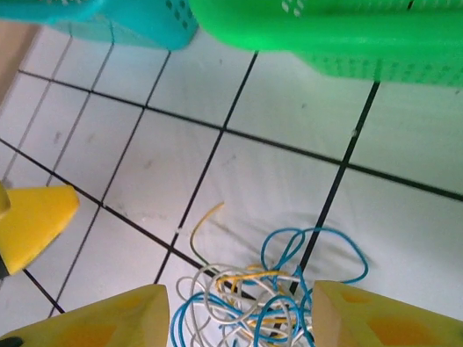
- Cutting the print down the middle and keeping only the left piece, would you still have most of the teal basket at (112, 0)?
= yes
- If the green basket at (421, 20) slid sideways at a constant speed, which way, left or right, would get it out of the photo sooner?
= right
